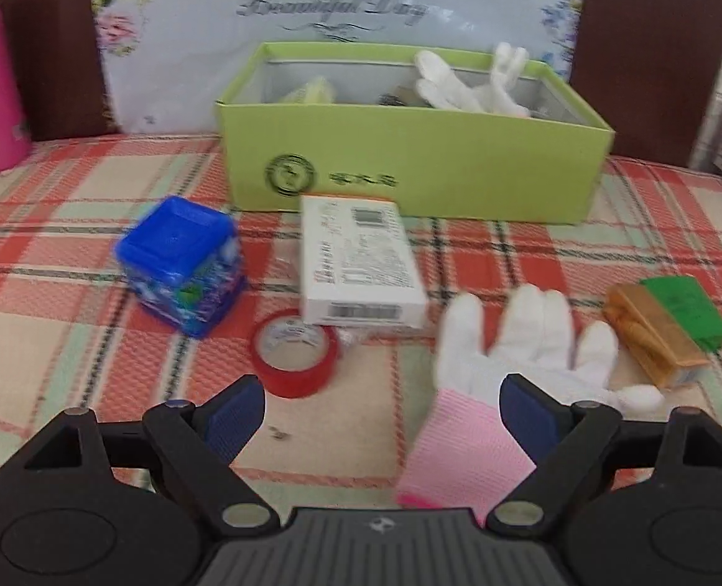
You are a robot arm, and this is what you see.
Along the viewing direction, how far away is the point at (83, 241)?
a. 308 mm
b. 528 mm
a.
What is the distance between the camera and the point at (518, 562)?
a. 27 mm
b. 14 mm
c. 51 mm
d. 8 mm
c.
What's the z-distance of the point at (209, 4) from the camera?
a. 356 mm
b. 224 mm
a.
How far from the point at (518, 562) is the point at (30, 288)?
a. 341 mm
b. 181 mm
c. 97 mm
a.
